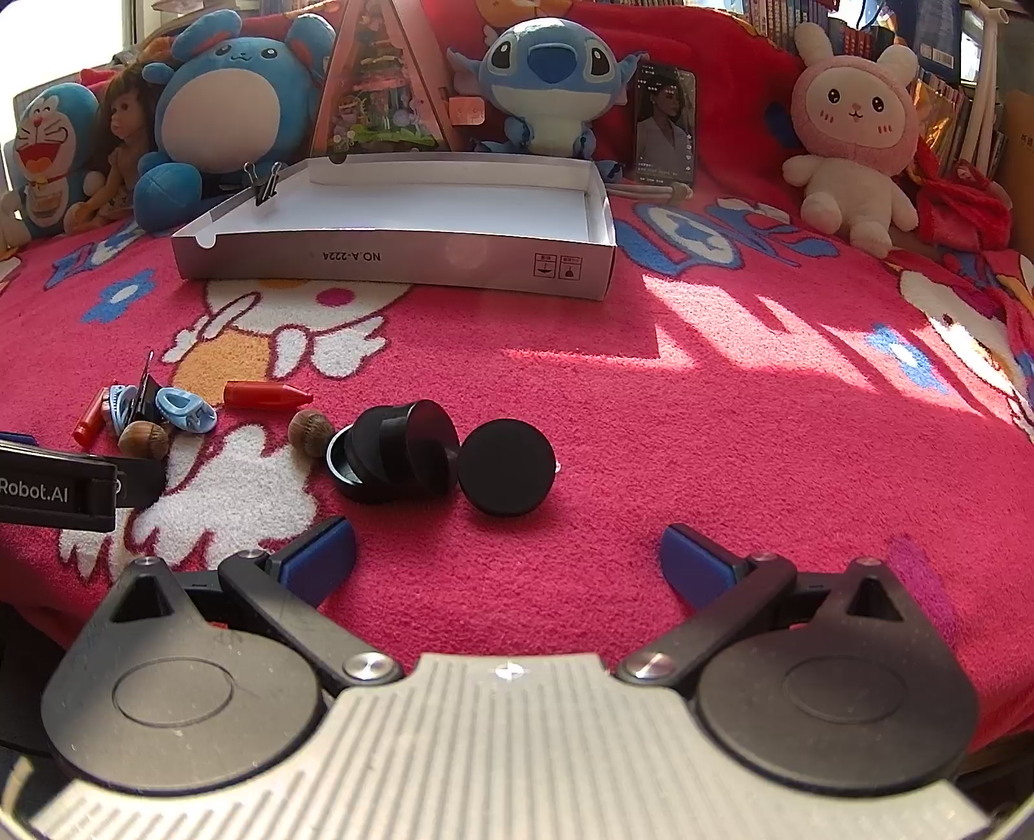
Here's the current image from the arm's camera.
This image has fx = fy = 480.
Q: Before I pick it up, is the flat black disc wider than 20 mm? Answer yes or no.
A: yes
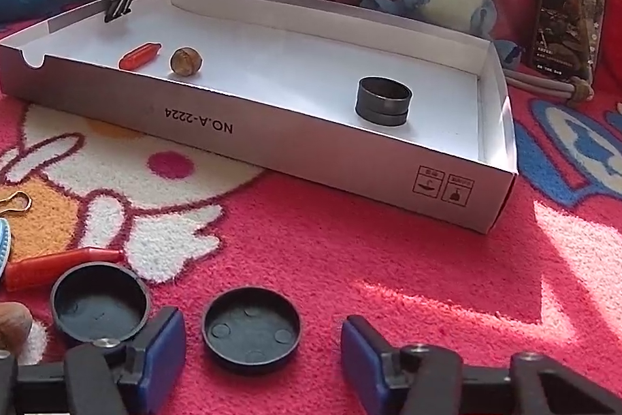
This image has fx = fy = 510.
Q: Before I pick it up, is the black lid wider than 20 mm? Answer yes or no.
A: yes
